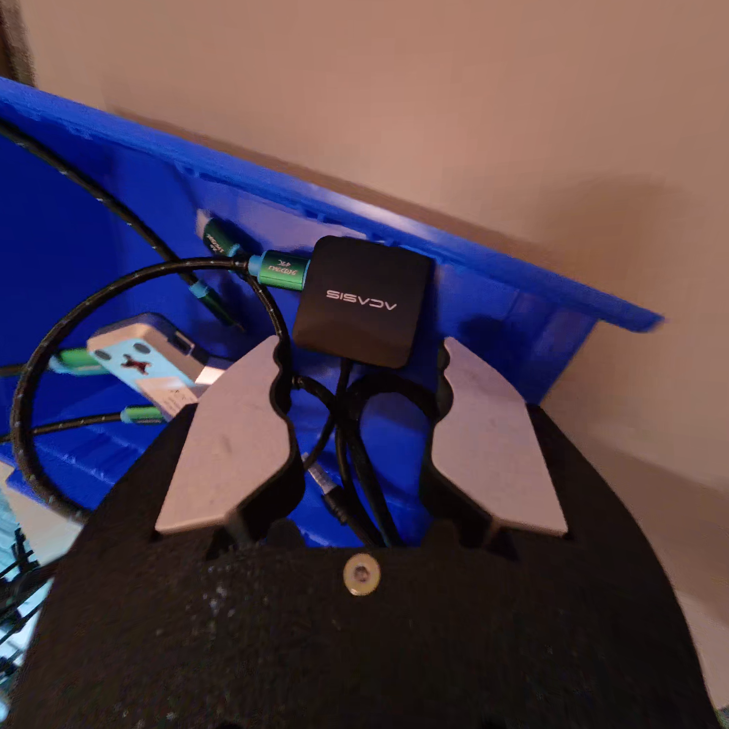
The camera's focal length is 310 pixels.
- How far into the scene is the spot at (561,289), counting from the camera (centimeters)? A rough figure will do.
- 7 cm
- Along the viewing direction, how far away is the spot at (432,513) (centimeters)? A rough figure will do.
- 8 cm
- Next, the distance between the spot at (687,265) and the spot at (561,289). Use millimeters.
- 122 mm
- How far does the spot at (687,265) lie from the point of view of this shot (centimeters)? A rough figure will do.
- 14 cm
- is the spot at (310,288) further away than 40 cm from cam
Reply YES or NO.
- NO
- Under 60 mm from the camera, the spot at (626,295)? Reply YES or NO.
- NO
